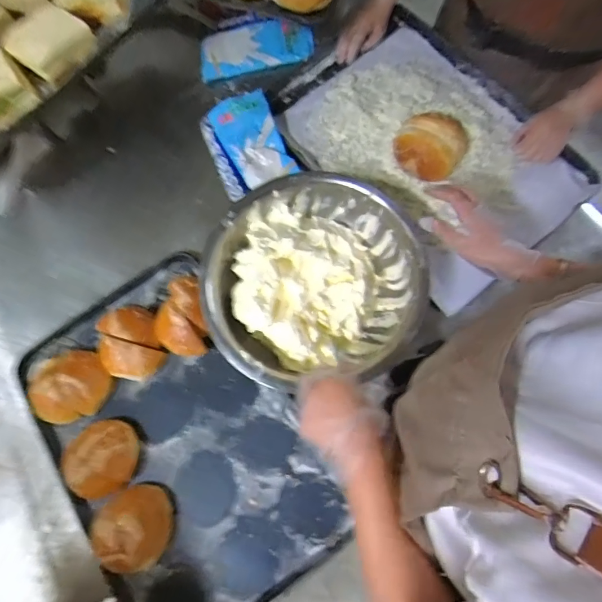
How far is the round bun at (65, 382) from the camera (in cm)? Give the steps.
Edge pixels: (27, 387), (113, 387)
Physical span ≈ 15.4 cm
Span in pixels = 113 - 27 = 86 px
Focal length ≈ 410 px
Distance = focal length * physical span / span in pixels = 410 * 15.4 / 86 = 73.4 cm
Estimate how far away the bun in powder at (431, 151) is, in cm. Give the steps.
Edge pixels: (392, 146), (469, 146)
Physical span ≈ 14.6 cm
Span in pixels = 469 - 392 = 77 px
Distance = focal length * physical span / span in pixels = 410 * 14.6 / 77 = 77.7 cm
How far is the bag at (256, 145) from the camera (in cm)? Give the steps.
Edge pixels: (225, 98), (264, 182)
Physical span ≈ 18.6 cm
Span in pixels = sqrt((264 - 225)^2 + (182 - 98)^2) = 93 px
Distance = focal length * physical span / span in pixels = 410 * 18.6 / 93 = 82.0 cm
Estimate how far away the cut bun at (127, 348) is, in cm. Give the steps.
Edge pixels: (132, 305), (132, 381)
Physical span ≈ 14.1 cm
Span in pixels = 381 - 305 = 76 px
Distance = focal length * physical span / span in pixels = 410 * 14.1 / 76 = 76.1 cm
